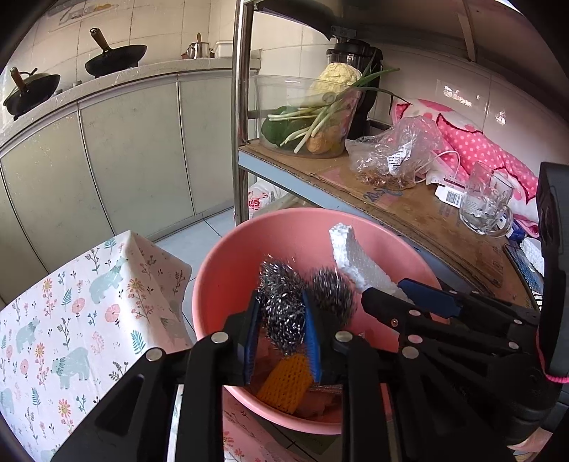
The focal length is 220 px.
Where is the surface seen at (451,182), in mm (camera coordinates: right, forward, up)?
(306, 302, 108)

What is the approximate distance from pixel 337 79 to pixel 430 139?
21.4 cm

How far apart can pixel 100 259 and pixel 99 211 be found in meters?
0.67

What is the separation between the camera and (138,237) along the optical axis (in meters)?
0.25

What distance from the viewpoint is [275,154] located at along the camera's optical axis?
399mm

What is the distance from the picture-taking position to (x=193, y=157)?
0.84 m

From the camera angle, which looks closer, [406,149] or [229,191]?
[406,149]

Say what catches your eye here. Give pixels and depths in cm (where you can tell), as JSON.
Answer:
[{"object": "pink basin", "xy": [221, 270], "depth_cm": 19.3}, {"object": "plastic bag", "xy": [395, 149], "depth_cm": 25.8}, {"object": "steel wool scourer", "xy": [285, 313], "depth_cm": 10.7}, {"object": "floral cloth", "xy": [71, 320]}, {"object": "glass mug", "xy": [487, 203]}, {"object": "metal post", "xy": [242, 124], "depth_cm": 42.6}]

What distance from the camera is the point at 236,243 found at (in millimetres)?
210

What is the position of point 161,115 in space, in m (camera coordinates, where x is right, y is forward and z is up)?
(-0.460, 0.636, 0.479)

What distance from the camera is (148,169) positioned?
0.72 meters

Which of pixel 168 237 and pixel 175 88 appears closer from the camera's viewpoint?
pixel 175 88

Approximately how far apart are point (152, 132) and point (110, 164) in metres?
0.20

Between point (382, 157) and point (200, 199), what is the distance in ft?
2.93

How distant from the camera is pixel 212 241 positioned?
965 mm

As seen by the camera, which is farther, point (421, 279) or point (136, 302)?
point (421, 279)

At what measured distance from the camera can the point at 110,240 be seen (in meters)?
0.23

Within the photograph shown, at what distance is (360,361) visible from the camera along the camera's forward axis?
0.07 meters
